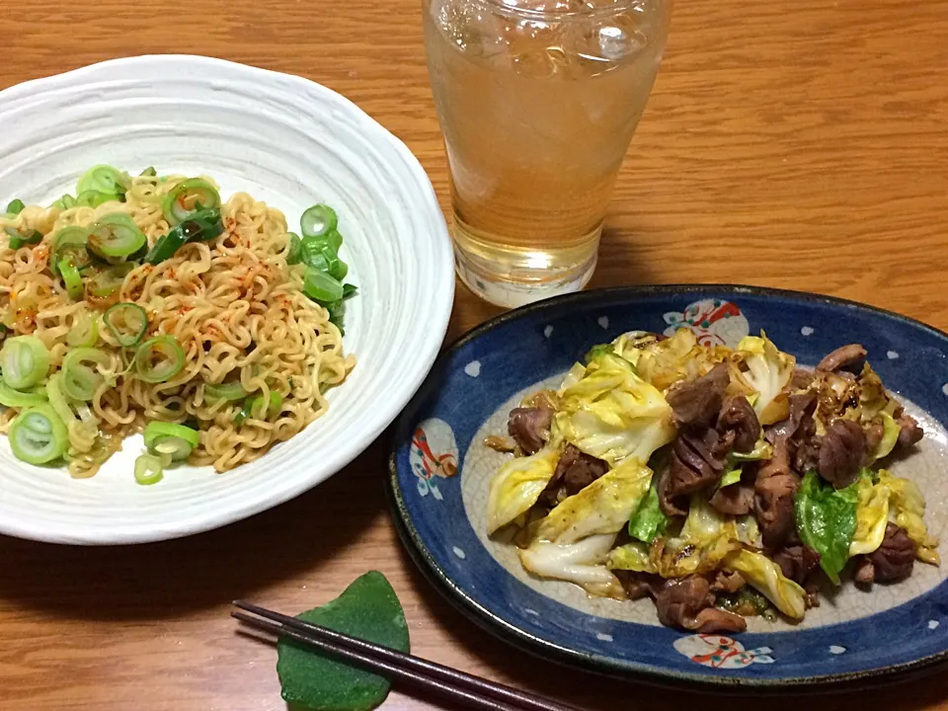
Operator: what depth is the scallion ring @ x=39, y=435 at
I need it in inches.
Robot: 18.2 in
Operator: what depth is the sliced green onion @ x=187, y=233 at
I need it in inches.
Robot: 19.8 in
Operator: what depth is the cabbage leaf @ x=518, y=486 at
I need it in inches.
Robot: 17.8 in
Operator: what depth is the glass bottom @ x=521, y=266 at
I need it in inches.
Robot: 20.7 in
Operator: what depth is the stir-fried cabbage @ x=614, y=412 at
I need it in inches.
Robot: 17.9 in
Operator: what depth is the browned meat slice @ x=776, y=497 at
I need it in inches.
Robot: 17.2 in
